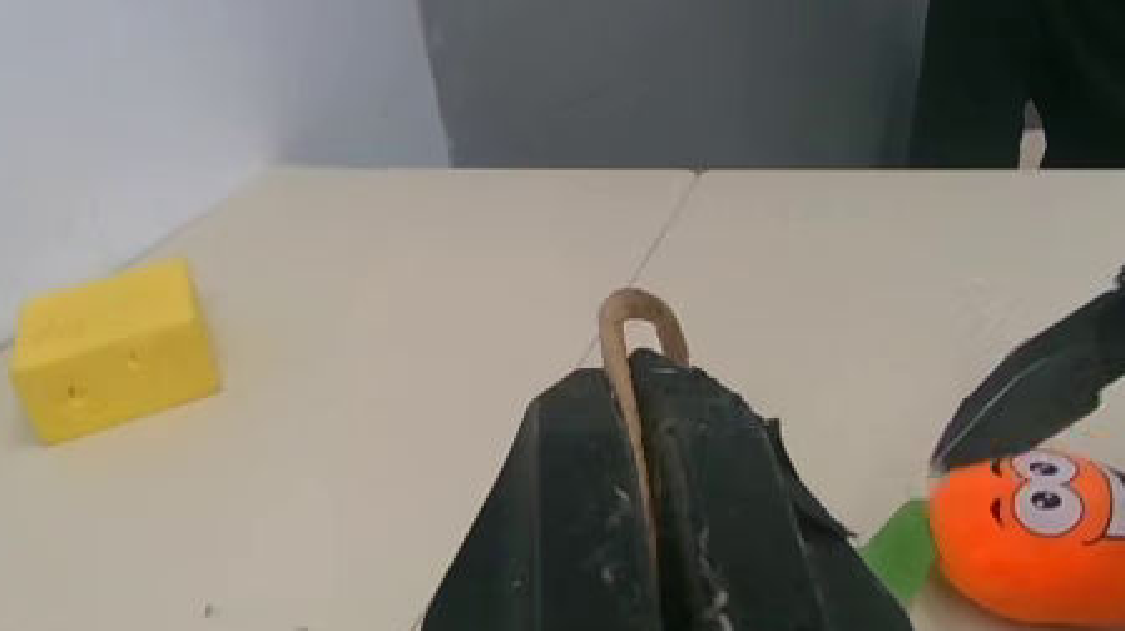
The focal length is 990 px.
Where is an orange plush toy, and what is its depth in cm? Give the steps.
Pixel: (1058, 542)
Endpoints: (1054, 625), (1107, 466)
Size in the image = √((1107 - 1054)² + (625 - 466)²) = 168 px
Real size ≈ 5.5 cm
Distance = focal length × real size / size in the image = 990 × 5.5 / 168 = 32.4 cm
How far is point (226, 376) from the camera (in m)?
0.556
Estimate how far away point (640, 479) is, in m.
0.071
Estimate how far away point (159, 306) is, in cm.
55.2
